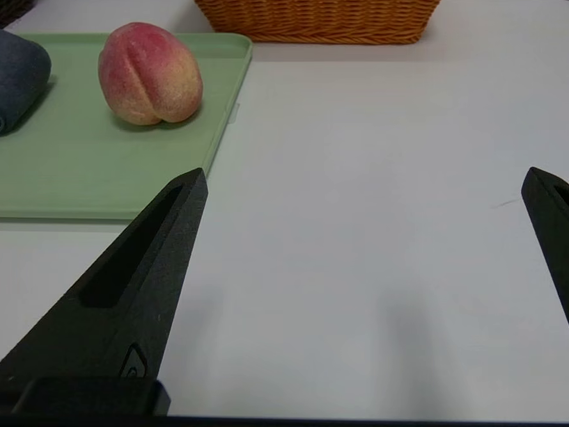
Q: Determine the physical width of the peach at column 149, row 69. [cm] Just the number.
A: 6.9
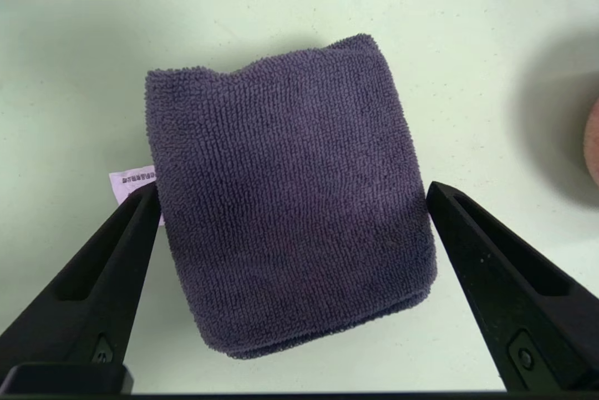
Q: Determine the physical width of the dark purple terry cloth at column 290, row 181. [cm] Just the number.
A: 8.2
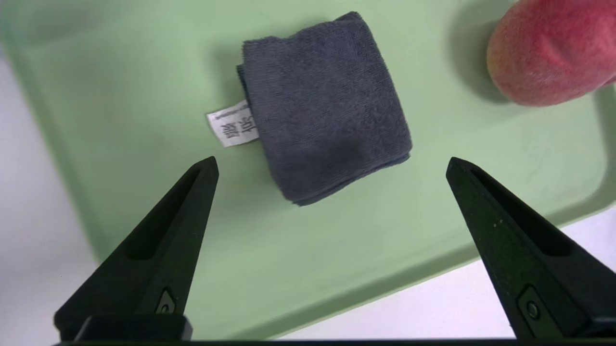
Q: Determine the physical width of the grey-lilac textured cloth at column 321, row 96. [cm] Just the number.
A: 8.1
